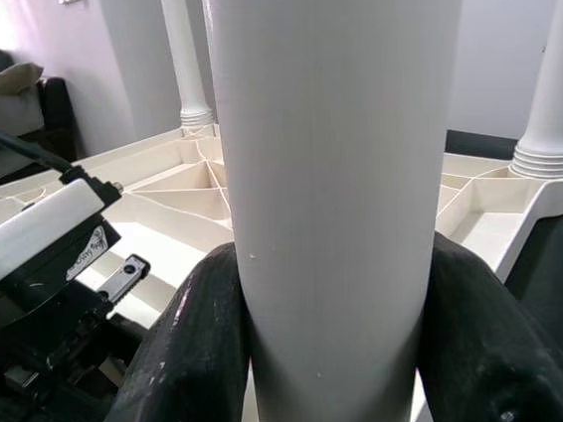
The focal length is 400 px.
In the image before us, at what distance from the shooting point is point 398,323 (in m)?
0.064

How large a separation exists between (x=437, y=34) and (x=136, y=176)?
1.657 ft

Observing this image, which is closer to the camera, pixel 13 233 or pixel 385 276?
pixel 385 276

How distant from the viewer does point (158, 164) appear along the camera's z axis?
539 mm

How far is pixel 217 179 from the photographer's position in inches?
17.27

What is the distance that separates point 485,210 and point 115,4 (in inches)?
36.68

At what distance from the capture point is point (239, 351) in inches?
2.53

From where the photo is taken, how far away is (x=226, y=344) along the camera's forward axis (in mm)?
60

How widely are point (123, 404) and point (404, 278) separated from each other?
0.045 m

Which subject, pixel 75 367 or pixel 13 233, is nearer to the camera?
pixel 13 233

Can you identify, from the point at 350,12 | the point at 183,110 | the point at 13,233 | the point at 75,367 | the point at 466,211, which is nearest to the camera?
the point at 350,12

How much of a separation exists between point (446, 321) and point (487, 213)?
0.299 metres

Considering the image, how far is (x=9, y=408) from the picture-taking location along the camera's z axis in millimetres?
179

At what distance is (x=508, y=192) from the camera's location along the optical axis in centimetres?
31.5

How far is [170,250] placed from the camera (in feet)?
1.081

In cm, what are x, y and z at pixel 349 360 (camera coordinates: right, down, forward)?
(1.1, 2.4, 6.4)

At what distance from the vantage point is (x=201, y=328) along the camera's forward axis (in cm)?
6.0

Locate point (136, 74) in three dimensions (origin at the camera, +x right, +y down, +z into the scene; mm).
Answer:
(-342, -322, 956)

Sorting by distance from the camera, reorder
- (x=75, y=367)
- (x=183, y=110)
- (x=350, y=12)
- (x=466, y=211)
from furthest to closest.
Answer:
(x=183, y=110), (x=466, y=211), (x=75, y=367), (x=350, y=12)

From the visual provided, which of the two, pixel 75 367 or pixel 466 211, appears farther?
pixel 466 211

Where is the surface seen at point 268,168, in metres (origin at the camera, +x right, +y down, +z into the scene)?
(-0.002, -0.006, 0.058)

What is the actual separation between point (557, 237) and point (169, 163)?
1.478ft

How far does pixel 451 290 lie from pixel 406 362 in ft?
0.051
